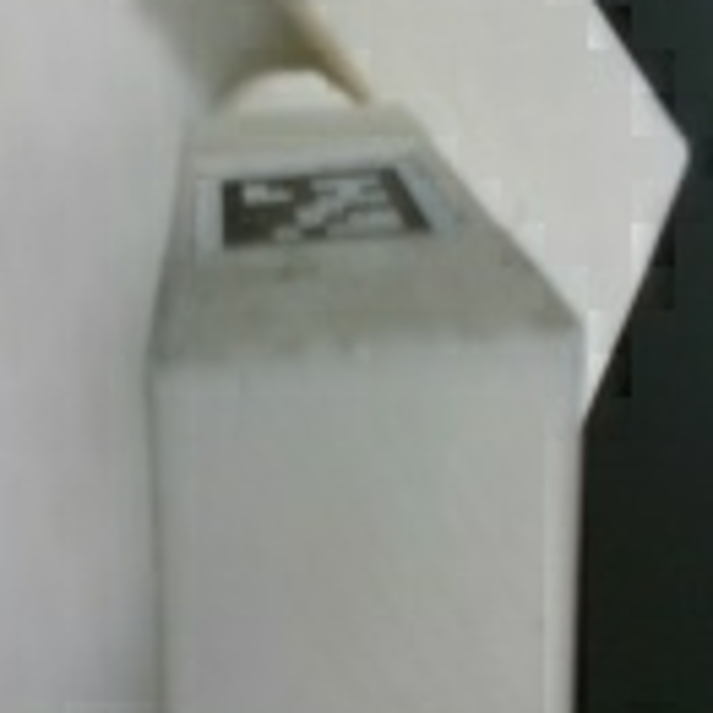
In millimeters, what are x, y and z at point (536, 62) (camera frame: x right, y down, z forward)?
(27, -25, 132)

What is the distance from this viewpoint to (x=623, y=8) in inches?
6.51

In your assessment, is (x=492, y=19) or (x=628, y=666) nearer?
(x=492, y=19)

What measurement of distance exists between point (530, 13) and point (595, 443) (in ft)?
0.196

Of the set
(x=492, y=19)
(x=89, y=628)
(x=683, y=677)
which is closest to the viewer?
(x=492, y=19)

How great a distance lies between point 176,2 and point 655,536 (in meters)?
0.110

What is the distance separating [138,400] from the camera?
0.151 meters

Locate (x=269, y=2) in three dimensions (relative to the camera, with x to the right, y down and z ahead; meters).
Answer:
(-0.015, -0.035, 0.149)

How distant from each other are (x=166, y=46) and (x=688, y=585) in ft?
0.389

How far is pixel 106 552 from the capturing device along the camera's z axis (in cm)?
15.2

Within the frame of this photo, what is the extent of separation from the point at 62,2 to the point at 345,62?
50mm

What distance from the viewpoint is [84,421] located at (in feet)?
0.489

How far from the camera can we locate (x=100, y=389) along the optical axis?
149 millimetres

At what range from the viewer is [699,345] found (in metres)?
0.175

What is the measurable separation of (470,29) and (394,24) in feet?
0.038

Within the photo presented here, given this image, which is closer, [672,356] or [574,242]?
[574,242]

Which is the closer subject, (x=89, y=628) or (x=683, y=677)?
(x=89, y=628)

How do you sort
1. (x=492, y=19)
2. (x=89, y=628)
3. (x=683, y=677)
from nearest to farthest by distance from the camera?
(x=492, y=19) → (x=89, y=628) → (x=683, y=677)

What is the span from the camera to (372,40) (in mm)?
127

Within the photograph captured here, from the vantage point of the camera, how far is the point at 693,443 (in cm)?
17.7

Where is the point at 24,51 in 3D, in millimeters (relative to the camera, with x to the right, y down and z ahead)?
(-56, -29, 141)

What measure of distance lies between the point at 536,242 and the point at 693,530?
66 millimetres

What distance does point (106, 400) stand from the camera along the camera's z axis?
0.491 ft
